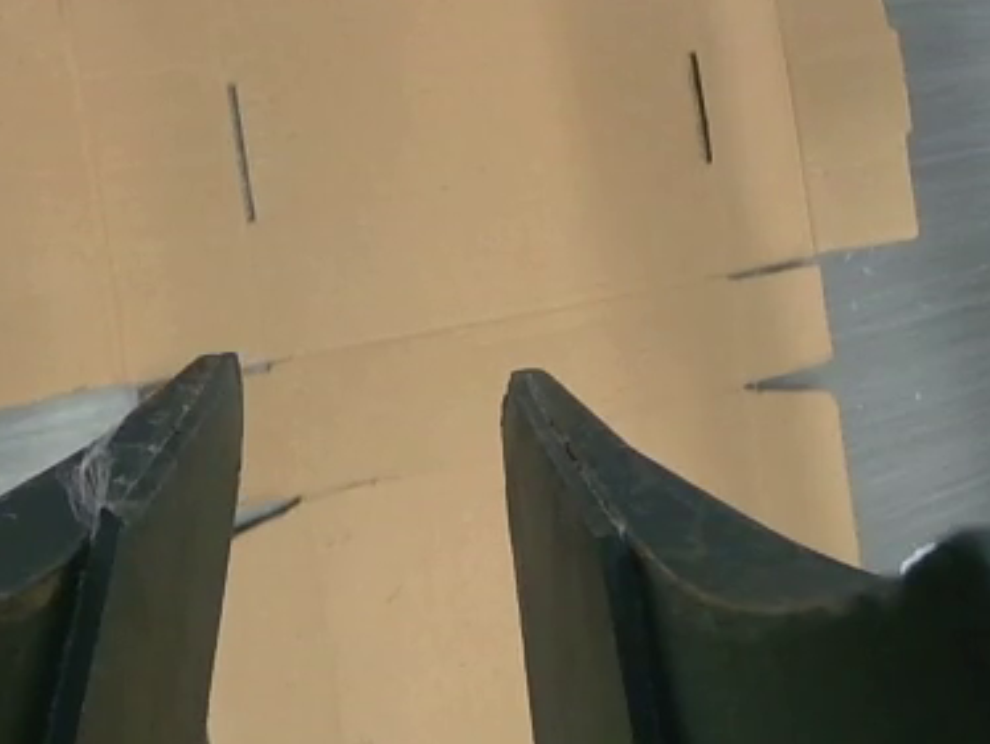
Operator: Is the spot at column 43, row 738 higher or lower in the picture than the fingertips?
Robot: lower
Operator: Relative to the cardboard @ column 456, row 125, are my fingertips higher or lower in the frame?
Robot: lower
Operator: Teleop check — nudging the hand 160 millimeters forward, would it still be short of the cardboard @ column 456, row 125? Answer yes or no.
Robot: yes
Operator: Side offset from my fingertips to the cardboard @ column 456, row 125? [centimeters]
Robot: 3.8 to the right
